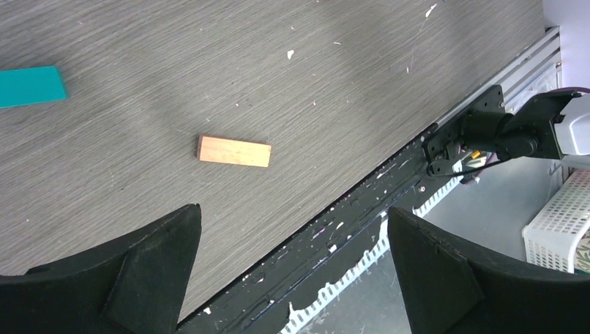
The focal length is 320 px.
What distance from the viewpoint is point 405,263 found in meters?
0.12

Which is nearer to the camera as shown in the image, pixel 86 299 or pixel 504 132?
pixel 86 299

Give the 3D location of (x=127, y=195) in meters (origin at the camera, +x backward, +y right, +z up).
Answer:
(-0.299, -0.158, -0.027)

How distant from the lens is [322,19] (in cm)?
36.1

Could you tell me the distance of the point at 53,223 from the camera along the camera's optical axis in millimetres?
275

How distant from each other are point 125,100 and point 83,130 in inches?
1.67

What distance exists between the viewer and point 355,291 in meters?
0.47

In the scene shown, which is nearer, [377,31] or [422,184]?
[377,31]

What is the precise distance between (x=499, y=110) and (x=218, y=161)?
0.50 m

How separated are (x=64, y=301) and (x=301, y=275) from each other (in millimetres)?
379

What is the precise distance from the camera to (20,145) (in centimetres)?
25.4

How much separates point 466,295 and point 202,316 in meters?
0.35

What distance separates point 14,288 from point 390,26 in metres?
0.45

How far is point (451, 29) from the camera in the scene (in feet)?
1.53

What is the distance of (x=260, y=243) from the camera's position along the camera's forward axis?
38.0 centimetres

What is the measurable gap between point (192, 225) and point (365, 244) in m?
0.37

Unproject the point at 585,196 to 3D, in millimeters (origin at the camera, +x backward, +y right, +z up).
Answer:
(-671, 631, -64)

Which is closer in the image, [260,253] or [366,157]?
[260,253]

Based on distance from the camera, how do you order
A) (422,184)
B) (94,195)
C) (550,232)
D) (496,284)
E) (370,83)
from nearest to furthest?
1. (496,284)
2. (94,195)
3. (370,83)
4. (422,184)
5. (550,232)

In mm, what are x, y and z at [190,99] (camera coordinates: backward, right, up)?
(-310, -102, 66)

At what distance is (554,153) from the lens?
39.2 cm

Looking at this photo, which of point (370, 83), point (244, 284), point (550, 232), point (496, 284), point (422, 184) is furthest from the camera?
point (550, 232)

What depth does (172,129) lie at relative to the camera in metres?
0.31
